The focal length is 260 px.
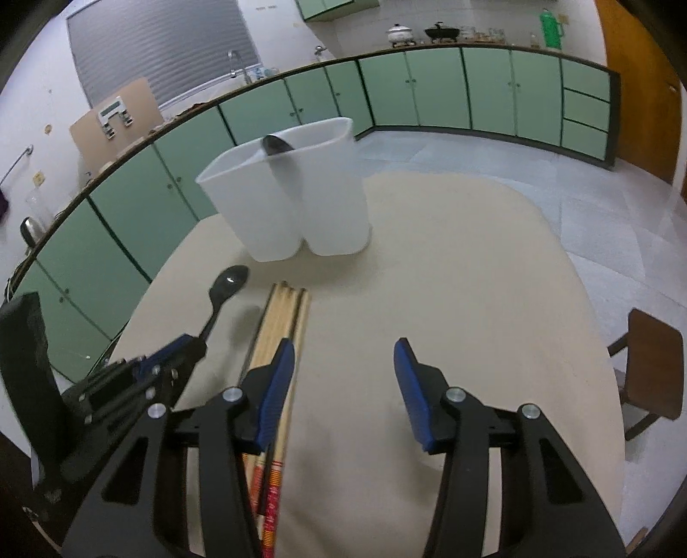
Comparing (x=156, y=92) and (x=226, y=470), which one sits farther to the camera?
(x=156, y=92)

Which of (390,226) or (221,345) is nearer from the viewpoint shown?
(221,345)

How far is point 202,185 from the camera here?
202mm

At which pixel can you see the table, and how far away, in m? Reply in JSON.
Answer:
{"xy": [451, 258], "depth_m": 0.221}

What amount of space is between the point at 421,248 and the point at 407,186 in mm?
120

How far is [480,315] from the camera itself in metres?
0.177

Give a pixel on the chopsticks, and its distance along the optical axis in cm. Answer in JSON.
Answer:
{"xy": [281, 318], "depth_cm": 22.5}

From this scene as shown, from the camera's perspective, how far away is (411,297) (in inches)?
8.09

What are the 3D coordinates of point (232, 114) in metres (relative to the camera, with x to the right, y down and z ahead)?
(-0.649, -0.966, 1.206)

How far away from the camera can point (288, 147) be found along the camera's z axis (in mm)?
182

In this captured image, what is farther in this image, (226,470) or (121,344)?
(121,344)

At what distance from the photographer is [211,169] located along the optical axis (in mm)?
231

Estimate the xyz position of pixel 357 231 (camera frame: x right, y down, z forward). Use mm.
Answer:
(13, -47, 248)

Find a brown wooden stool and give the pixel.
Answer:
(653, 365)

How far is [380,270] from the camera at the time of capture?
23.4 centimetres

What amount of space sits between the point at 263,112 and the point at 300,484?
1.749m

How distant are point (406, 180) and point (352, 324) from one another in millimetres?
221

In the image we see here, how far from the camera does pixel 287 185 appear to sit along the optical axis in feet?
0.658

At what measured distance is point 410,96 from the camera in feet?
5.656

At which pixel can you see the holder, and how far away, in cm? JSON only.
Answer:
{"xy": [296, 202], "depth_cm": 21.6}

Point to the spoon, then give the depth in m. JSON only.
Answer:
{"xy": [228, 283], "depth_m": 0.207}

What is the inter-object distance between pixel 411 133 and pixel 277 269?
216.5 cm
